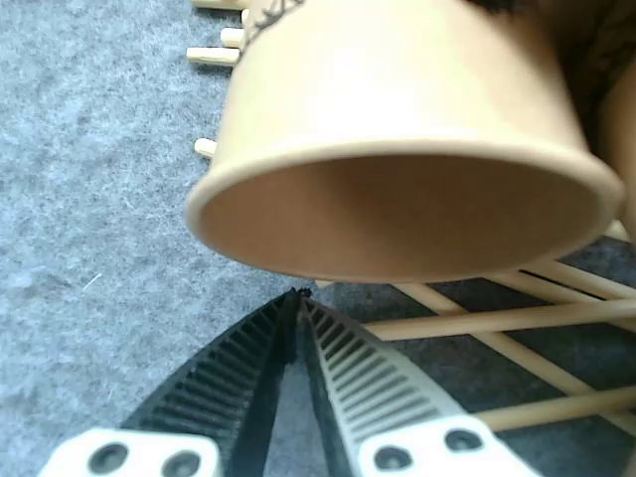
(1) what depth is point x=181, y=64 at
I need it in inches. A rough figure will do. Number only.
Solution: 6
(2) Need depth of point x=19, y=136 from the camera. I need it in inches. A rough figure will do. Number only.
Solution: 6
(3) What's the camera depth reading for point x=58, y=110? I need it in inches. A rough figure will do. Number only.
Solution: 6
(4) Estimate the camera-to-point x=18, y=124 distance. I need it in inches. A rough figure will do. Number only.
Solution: 6
